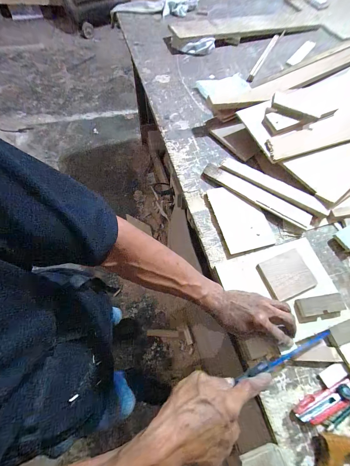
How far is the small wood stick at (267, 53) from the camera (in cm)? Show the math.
Edges: (283, 31), (248, 82)
Physical span ≈ 21.1 cm
Span in the image = √((283 − 248)² + (82 − 31)²) = 62 px
Focal length ≈ 210 px
Depth = focal length × physical span ÷ span in the image = 210 × 21.1 ÷ 62 = 71.5 cm
